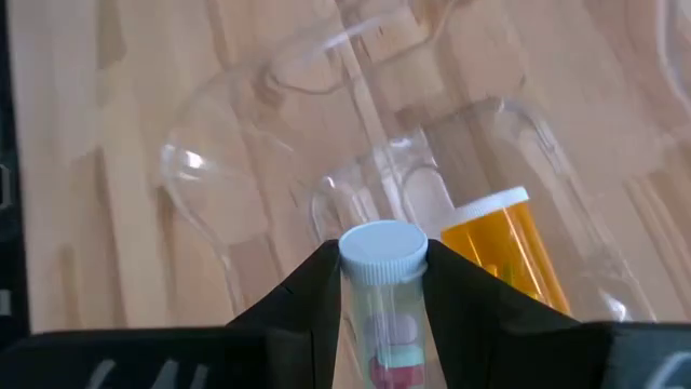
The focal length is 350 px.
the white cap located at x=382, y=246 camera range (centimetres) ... 10
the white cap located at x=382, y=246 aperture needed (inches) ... 1
